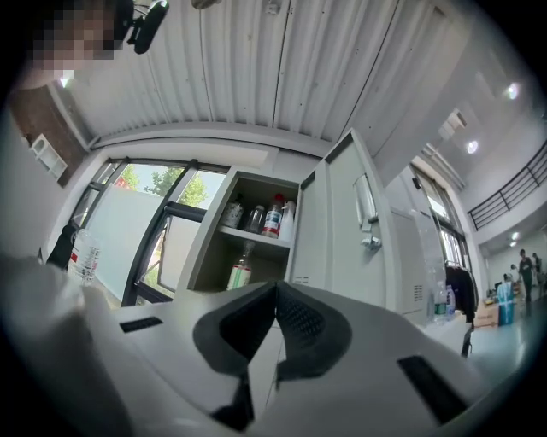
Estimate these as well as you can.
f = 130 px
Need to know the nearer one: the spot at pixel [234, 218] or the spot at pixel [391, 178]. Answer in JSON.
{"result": "spot at pixel [234, 218]"}
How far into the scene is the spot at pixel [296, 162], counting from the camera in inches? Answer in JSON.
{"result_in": 47.4}
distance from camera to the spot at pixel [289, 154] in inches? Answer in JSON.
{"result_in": 49.4}
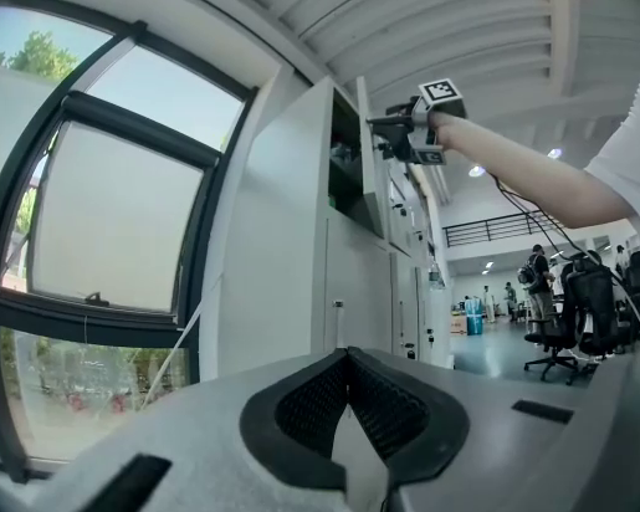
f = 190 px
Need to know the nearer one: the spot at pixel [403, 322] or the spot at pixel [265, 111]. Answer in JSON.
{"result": "spot at pixel [403, 322]"}
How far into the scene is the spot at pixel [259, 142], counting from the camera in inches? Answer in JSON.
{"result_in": 25.5}
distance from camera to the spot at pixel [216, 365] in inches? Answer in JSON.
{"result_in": 20.3}
